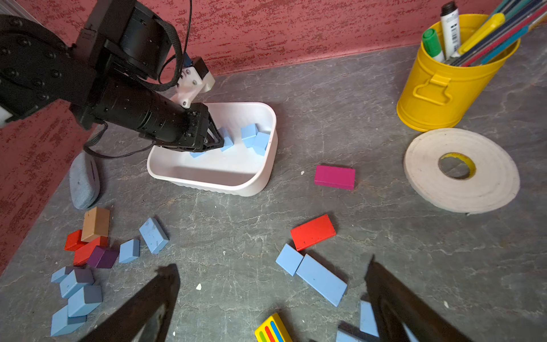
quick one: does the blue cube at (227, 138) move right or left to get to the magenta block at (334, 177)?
right
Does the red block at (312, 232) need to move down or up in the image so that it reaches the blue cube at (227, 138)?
up
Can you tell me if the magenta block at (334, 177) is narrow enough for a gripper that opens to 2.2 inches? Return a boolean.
true
